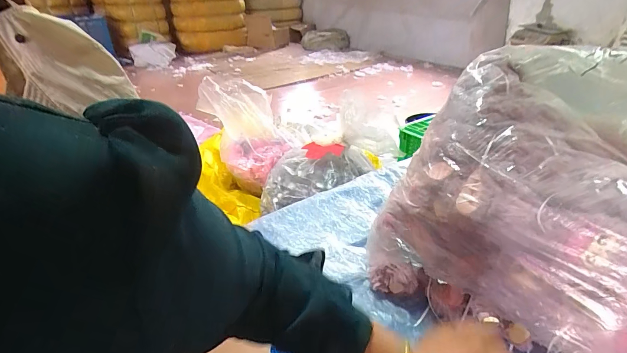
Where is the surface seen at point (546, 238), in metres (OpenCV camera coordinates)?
(0.282, 0.075, 0.400)

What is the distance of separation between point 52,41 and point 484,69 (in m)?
0.63

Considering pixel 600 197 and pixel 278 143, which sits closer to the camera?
pixel 600 197

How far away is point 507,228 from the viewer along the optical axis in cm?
42.3

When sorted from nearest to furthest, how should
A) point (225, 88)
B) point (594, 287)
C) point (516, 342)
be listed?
point (594, 287), point (516, 342), point (225, 88)

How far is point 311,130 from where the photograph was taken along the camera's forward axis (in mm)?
1879

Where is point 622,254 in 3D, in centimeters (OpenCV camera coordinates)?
(32.3, 8.1, 34.4)

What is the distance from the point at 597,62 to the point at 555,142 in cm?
14.0

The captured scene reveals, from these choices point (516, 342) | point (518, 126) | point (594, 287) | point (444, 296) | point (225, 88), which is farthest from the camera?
point (225, 88)

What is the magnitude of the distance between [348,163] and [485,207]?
727 millimetres

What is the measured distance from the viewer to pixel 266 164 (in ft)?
4.47

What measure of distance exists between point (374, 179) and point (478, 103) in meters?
0.40

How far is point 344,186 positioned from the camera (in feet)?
2.83

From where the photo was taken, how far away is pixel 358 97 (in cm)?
111.7

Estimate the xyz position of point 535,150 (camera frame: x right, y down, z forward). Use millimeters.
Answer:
(304, -36, 452)

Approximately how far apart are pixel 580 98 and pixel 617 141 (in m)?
0.09

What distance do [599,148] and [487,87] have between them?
178mm

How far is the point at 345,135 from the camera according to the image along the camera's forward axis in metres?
1.16

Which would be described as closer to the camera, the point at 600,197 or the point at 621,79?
the point at 600,197

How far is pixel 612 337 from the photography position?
348 millimetres

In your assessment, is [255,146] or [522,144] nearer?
[522,144]

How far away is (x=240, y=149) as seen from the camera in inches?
53.62

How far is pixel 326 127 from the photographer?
2.35m
